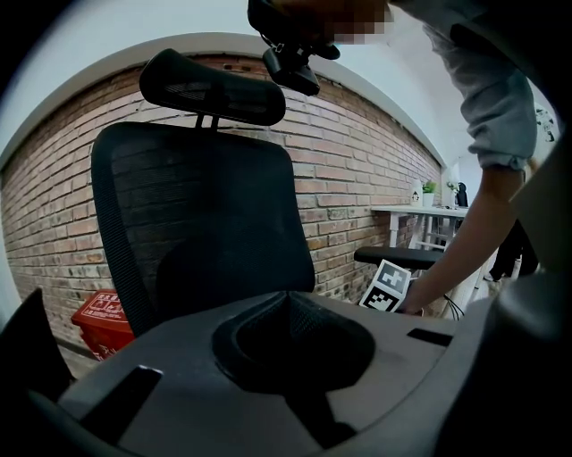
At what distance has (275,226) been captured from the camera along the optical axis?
1.262ft

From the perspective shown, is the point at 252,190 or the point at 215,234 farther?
the point at 252,190

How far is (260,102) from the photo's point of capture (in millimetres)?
286

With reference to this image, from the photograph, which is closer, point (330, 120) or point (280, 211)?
point (280, 211)

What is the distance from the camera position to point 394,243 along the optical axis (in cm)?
61.3

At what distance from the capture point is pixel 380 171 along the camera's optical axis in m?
0.769

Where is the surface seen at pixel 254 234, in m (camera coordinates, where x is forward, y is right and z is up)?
(0.340, -0.083, -0.020)

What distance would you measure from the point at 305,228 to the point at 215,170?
402mm

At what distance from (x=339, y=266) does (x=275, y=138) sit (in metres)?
0.678

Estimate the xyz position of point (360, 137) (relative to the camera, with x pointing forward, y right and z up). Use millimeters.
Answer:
(674, 449, 542)

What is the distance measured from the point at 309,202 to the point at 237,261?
0.392 m

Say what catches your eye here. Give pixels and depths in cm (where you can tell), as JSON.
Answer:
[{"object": "backrest", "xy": [202, 222], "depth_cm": 26.5}, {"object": "red crate", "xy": [103, 316]}]

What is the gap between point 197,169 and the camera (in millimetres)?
270

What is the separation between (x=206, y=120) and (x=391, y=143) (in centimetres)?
128.0

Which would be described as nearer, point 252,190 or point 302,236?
point 252,190

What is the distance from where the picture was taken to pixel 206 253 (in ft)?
0.846

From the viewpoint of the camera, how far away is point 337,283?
0.687 meters

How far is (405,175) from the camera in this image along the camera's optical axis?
94.9cm
